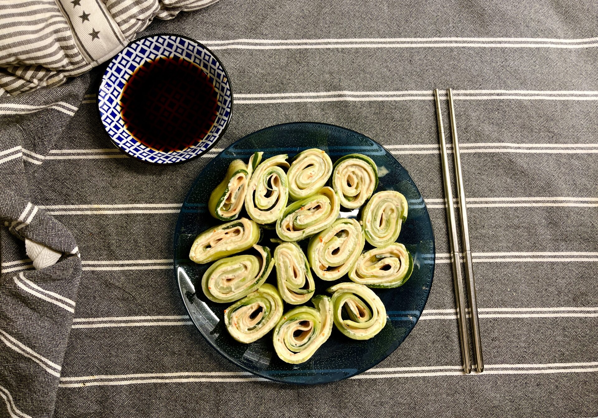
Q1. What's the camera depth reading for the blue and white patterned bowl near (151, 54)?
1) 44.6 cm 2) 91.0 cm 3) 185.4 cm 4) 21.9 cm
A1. 1

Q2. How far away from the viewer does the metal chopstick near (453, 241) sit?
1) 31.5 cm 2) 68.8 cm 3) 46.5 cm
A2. 3

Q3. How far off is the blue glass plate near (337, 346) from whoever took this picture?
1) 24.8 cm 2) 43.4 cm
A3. 2

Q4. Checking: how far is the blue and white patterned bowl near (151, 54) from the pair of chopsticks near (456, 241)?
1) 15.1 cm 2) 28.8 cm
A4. 2

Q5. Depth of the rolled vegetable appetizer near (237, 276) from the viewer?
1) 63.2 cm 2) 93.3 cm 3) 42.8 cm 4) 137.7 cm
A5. 3

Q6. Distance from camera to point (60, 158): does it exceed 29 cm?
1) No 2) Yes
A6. 2

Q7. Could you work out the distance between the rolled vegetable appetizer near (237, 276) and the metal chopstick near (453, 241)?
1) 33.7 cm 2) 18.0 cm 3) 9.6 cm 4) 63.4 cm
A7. 2

